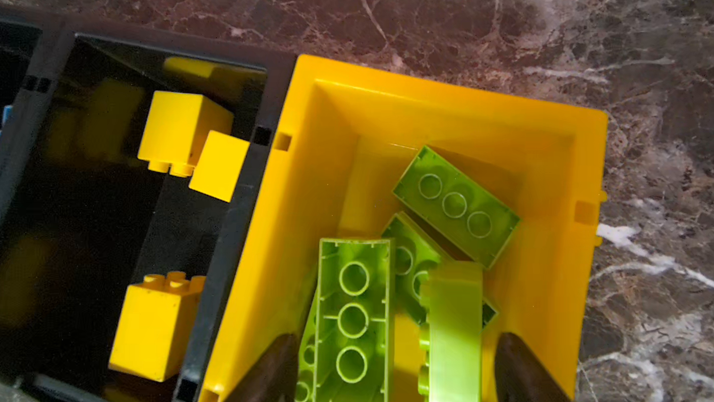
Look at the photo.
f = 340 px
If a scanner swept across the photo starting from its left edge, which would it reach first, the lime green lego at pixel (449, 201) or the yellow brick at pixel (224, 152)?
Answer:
the yellow brick
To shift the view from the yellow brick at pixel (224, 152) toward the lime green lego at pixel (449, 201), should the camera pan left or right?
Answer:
right
